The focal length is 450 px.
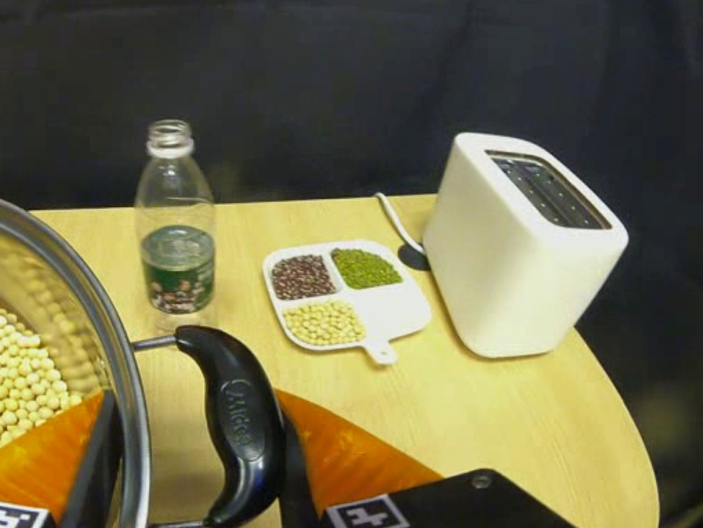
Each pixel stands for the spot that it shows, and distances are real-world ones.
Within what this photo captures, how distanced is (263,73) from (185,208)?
0.347 meters

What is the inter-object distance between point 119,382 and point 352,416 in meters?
0.268

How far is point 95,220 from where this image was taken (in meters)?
0.480

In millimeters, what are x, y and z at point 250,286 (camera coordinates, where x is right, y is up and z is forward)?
(-102, -27, 448)

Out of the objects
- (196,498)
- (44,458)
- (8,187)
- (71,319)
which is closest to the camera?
(44,458)

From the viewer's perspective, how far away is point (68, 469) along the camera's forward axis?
79 millimetres

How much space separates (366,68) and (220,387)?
0.574m

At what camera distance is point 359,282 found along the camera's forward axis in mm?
466

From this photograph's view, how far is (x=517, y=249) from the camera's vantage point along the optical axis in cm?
35.1

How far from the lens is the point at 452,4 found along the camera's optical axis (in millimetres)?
548

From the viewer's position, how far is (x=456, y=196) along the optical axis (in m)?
0.459

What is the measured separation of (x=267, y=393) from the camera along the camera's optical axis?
0.414ft

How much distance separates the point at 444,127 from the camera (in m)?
0.687

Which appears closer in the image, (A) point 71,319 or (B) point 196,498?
(A) point 71,319

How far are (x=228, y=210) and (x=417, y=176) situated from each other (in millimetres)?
343

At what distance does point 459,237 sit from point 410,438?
22.3 cm

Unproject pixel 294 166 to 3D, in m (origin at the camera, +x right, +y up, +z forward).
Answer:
(-0.080, 0.162, 0.636)

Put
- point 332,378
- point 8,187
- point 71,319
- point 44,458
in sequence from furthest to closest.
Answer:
1. point 8,187
2. point 332,378
3. point 71,319
4. point 44,458

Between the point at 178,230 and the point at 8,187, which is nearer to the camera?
the point at 178,230

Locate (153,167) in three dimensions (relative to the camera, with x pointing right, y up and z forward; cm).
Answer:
(-12.7, 7.1, 26.0)

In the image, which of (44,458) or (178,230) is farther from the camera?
(178,230)

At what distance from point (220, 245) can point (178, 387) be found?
0.215 metres

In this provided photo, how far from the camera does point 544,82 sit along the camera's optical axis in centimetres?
68.8
